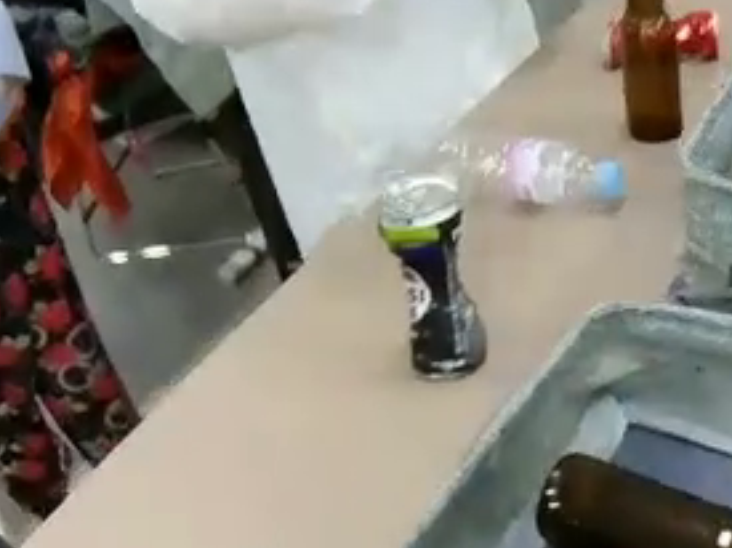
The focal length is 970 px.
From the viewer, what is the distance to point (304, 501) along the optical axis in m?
0.59

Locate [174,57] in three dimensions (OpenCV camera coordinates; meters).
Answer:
(-0.263, -0.293, 1.274)

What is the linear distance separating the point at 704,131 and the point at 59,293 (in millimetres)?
1091

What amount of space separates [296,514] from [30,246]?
3.111ft

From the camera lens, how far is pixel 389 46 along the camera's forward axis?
3.269 ft

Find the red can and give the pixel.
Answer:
(693, 38)

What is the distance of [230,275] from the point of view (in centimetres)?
257.3

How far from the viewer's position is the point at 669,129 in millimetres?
847

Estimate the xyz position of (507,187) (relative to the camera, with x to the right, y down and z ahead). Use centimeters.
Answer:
(11.8, -7.3, 80.6)

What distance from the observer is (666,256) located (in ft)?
2.33

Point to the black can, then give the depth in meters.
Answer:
(429,277), 0.620 meters

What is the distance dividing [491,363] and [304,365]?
0.454ft

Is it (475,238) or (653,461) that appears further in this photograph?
(475,238)

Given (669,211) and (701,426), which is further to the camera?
(669,211)

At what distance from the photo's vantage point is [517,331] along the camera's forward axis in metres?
0.68

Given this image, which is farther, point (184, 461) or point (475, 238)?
point (475, 238)

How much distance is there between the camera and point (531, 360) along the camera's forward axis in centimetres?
65.3

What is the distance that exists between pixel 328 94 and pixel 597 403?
54.0 cm

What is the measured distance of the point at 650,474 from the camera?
53.8 centimetres
